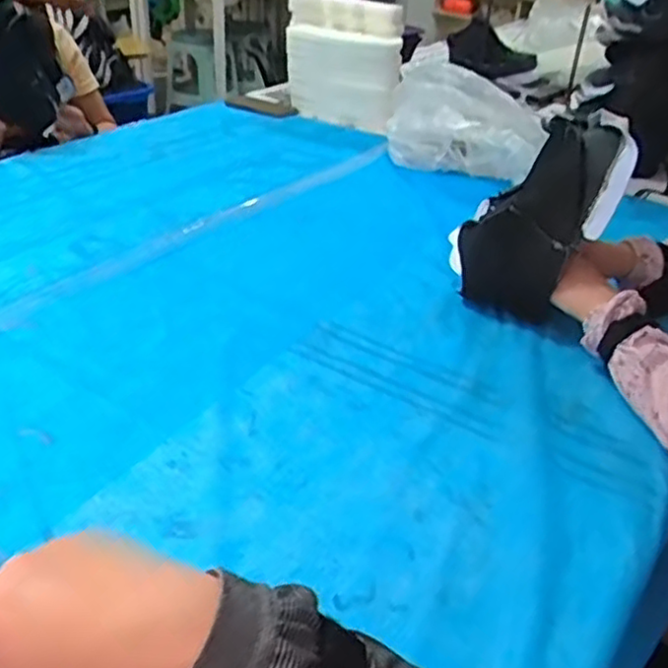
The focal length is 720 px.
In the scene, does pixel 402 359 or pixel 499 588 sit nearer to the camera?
pixel 499 588

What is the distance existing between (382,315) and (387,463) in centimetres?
28.8

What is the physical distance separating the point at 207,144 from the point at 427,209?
18.30 inches

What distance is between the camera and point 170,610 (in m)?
0.305

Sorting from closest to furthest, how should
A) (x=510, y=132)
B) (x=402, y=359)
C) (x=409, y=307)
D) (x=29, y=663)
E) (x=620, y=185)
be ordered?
1. (x=29, y=663)
2. (x=620, y=185)
3. (x=402, y=359)
4. (x=409, y=307)
5. (x=510, y=132)

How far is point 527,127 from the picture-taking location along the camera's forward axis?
1.307 metres

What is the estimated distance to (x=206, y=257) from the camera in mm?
1051

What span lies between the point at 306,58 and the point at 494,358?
1.031m

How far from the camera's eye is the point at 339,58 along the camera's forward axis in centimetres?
152.8

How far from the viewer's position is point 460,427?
762 mm

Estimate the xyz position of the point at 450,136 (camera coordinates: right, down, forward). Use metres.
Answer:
(0.217, -0.368, 1.335)

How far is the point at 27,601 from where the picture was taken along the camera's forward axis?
1.009 feet

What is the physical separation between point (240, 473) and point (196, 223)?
582 millimetres

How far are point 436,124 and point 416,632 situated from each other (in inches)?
40.27

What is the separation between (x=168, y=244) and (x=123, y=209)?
14.1 centimetres

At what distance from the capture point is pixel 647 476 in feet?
2.374

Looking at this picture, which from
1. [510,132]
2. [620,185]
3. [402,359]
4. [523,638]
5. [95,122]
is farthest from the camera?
[95,122]

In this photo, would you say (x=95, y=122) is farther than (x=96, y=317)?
Yes

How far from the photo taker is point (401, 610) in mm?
562

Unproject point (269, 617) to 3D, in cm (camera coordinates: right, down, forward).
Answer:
(-2.9, 12.7, 32.1)

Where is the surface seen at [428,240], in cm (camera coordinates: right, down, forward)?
(15.3, -15.2, 116.6)

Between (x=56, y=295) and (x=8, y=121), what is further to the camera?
(x=8, y=121)

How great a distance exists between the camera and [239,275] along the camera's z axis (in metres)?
1.021
